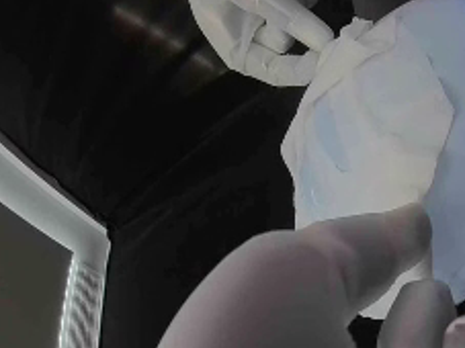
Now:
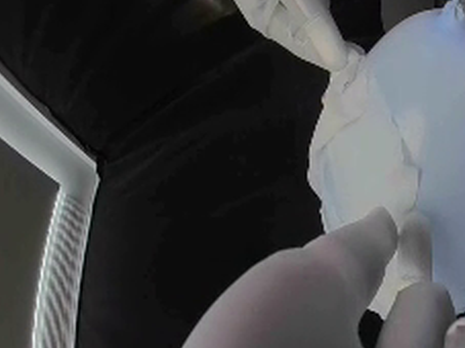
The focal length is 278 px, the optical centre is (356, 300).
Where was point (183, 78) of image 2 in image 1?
[182, 141]
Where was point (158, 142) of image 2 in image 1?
[164, 204]
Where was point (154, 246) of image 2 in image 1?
[168, 304]
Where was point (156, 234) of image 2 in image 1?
[169, 292]
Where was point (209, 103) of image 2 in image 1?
[209, 161]
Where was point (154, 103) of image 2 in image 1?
[156, 167]
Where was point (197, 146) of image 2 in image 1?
[201, 204]
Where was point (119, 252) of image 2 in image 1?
[134, 313]
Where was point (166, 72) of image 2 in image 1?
[166, 136]
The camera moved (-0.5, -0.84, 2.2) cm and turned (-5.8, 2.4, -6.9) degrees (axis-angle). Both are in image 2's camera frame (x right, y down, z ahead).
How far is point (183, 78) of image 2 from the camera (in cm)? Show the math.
Same point in image 1: (182, 141)
Lens distortion: too large to triangulate
Estimated depth: about 85.9 cm
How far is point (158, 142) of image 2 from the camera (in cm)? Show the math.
Same point in image 1: (164, 204)
Lens distortion: too large to triangulate
Estimated depth: about 90.5 cm
